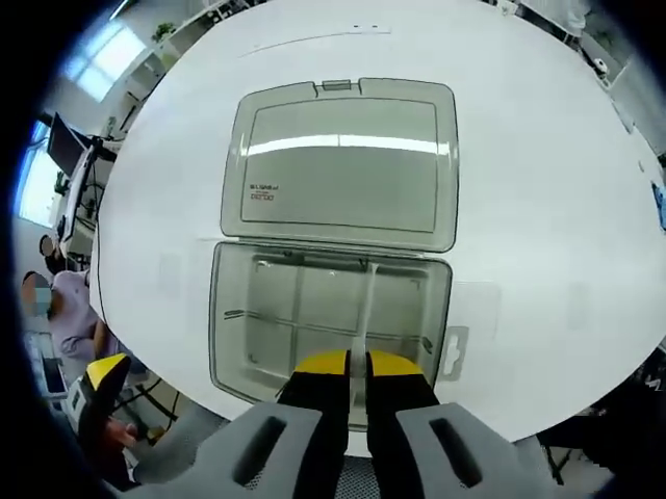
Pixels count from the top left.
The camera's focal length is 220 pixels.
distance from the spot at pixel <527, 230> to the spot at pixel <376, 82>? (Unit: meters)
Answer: 0.182
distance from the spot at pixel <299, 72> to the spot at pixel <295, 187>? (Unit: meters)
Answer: 0.220
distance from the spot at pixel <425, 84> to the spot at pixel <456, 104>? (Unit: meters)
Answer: 0.113
